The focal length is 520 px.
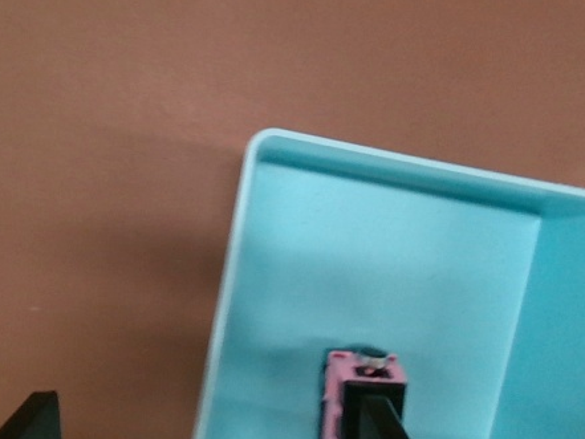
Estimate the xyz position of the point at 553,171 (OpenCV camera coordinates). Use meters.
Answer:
(0.195, -0.036, 0.401)

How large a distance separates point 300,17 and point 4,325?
31.2cm

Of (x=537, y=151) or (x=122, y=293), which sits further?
(x=537, y=151)

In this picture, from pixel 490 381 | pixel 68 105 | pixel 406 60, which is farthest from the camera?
pixel 490 381

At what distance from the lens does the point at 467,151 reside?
0.392 metres

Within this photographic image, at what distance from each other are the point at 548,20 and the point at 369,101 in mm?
145

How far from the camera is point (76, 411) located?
14.68 inches

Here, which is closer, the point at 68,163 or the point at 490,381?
the point at 68,163

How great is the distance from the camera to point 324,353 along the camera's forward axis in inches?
15.40

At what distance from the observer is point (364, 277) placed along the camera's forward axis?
39.0 cm

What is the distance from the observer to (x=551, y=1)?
39.0cm

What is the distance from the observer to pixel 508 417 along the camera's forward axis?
39.5cm

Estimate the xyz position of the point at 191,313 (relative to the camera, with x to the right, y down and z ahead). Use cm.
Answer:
(-7.5, 7.0, 37.7)

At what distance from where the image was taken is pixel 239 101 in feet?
1.210

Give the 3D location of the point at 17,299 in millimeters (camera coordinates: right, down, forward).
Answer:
(-202, 59, 361)

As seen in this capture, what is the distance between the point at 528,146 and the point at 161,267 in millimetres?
288

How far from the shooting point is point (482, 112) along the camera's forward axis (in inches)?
15.39

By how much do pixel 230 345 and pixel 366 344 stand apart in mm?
103

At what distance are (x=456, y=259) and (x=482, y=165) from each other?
73mm

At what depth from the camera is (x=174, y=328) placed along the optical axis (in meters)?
0.376

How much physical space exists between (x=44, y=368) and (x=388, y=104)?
1.053 ft

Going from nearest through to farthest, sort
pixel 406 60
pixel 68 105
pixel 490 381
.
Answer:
pixel 68 105
pixel 406 60
pixel 490 381

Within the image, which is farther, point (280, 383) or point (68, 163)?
point (280, 383)
